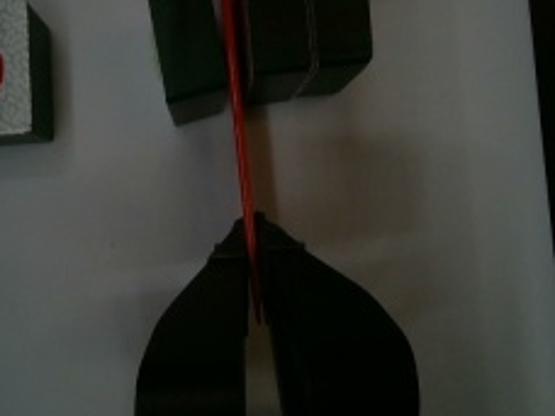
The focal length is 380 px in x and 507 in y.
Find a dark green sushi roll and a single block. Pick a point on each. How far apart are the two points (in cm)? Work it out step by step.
Dark green sushi roll: at (339, 6), depth ~ 11.9 cm
Single block: at (176, 35), depth ~ 11.7 cm
Gap across the image ~ 5.2 cm
Depth gap = 11.9 - 11.7 = 0.2 cm
Straight-line distance = sqrt(gap across the image**2 + depth gap**2) = sqrt(5.2**2 + 0.2**2) = 5.2 cm
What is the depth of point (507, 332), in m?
0.17
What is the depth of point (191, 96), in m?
0.12
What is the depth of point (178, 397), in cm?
7.0
